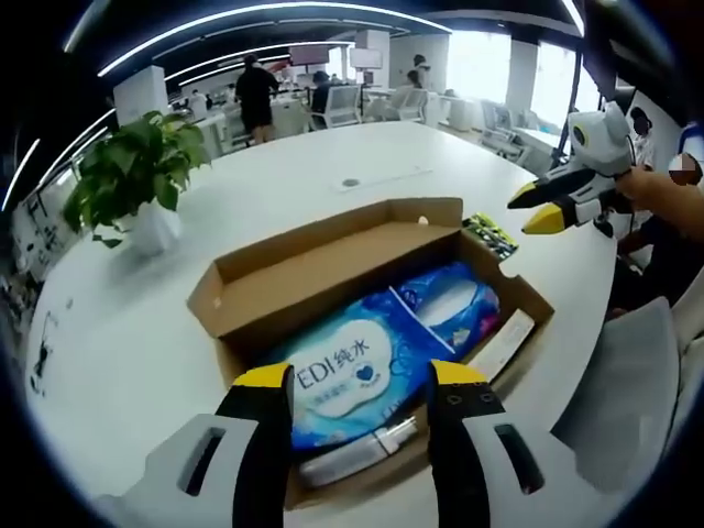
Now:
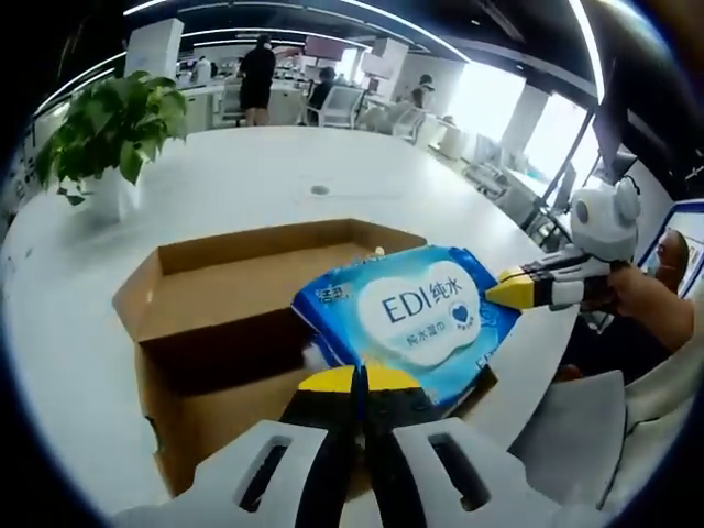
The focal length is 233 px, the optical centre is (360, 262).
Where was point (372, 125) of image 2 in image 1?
[379, 116]
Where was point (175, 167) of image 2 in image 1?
[203, 195]
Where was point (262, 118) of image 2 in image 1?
[269, 134]
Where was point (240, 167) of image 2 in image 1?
[268, 179]
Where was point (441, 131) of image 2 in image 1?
[446, 106]
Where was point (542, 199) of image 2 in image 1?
[559, 150]
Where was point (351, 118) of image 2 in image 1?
[356, 114]
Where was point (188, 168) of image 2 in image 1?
[217, 192]
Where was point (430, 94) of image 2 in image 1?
[426, 72]
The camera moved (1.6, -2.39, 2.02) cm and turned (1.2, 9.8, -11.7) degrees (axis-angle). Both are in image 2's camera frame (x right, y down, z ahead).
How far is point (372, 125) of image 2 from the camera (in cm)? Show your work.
Match in image 1: (379, 116)
Lens distortion: too large to triangulate
Estimated depth ≈ 282.0 cm
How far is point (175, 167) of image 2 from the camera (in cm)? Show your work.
Match in image 1: (203, 195)
Lens distortion: too large to triangulate
Estimated depth ≈ 44.5 cm
